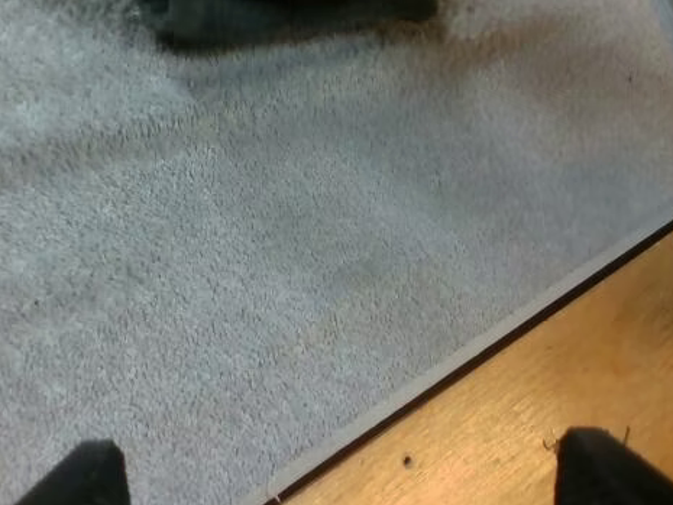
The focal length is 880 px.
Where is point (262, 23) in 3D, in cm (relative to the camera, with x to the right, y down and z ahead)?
(-3.1, -9.7, 37.7)

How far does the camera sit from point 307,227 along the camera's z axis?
0.364 metres

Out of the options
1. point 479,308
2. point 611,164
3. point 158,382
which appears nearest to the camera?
point 158,382

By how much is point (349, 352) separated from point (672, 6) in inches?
13.70

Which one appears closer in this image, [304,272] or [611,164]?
[304,272]

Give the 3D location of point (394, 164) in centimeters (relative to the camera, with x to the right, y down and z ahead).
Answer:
(2.6, -4.0, 40.1)

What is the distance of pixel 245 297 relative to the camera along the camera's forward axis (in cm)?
33.9

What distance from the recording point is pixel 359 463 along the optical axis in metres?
0.350

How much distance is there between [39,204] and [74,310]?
0.038 metres

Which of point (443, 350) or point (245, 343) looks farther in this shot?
point (443, 350)

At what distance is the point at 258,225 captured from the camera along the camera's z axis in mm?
350

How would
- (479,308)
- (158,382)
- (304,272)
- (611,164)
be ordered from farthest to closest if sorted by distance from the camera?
(611,164) > (479,308) > (304,272) > (158,382)

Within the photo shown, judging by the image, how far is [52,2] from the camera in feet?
1.057

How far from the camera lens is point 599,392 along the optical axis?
1.453 ft

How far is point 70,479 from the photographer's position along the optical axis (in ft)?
0.302

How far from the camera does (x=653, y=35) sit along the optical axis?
1.808 ft

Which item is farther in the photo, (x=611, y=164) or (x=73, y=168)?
(x=611, y=164)

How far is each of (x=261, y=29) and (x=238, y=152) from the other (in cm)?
5.9

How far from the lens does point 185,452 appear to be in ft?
1.015

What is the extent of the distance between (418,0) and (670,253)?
0.675ft

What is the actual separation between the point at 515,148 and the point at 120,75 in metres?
0.211

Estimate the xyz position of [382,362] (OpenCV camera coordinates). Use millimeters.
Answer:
(19, 46, 370)

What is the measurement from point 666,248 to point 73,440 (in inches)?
13.95
